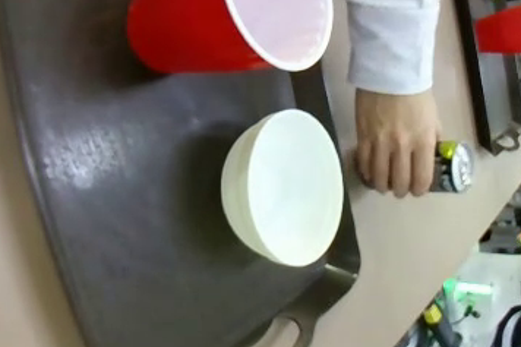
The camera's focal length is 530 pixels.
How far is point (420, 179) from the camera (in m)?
0.50
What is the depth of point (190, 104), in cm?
36.5
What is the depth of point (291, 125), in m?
0.38
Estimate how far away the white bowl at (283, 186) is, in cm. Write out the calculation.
True size ≈ 10.5 cm
Edges: (282, 110), (282, 264)
Size in the image = 264 − 110 = 154 px
Depth = focal length × true size / size in the image = 530 × 10.5 / 154 = 36.1 cm
